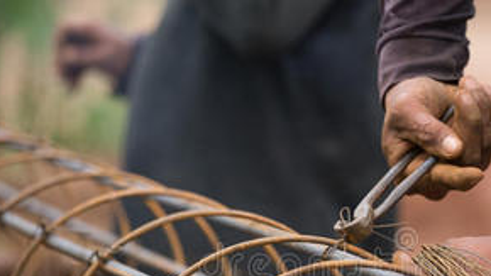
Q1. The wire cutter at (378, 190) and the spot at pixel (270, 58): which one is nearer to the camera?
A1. The wire cutter at (378, 190) is nearer.

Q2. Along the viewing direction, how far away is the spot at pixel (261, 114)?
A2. It's about 178.2 centimetres away.

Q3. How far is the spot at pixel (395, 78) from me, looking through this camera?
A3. Estimated at 139.5 centimetres.

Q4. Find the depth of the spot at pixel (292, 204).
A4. That's 179.1 centimetres.

